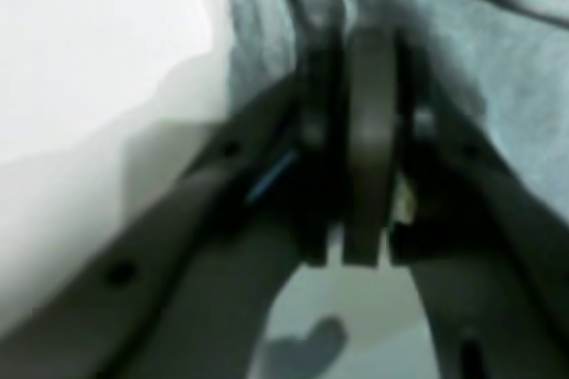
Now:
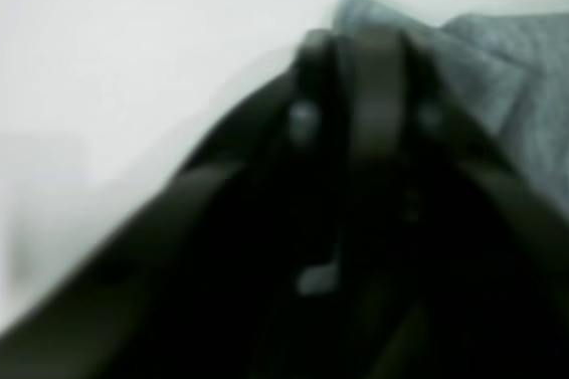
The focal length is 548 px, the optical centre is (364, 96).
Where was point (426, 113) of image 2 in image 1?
on the gripper
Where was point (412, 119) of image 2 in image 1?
on the gripper
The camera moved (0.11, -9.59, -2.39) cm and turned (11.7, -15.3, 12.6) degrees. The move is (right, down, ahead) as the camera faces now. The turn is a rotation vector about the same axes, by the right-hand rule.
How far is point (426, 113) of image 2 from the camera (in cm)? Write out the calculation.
In image 1: it moves with the camera, so can't triangulate
Estimated depth ≈ 9.4 cm
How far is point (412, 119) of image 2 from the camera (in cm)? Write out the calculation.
In image 1: it moves with the camera, so can't triangulate
Estimated depth ≈ 9.4 cm
